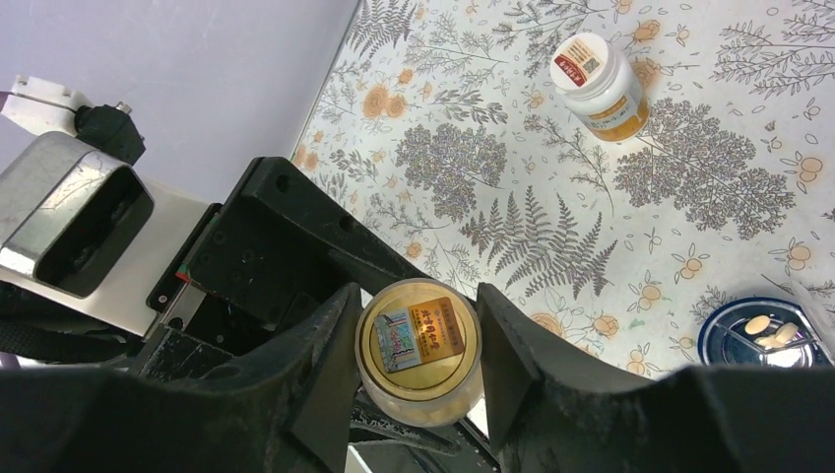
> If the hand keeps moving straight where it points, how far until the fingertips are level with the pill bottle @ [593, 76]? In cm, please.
about 17.7 cm
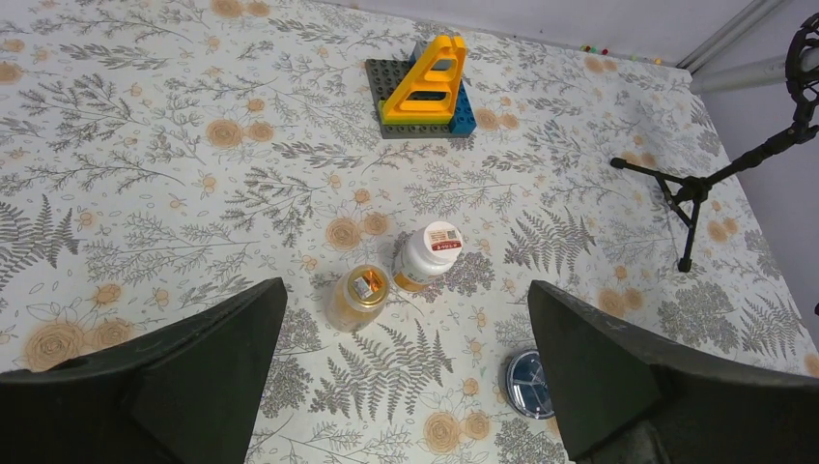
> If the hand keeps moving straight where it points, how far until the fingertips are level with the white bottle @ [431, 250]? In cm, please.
about 15.5 cm
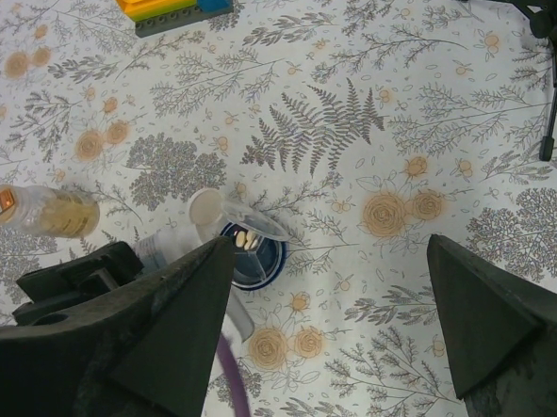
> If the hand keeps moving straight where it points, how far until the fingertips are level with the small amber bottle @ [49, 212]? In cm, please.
about 16.6 cm
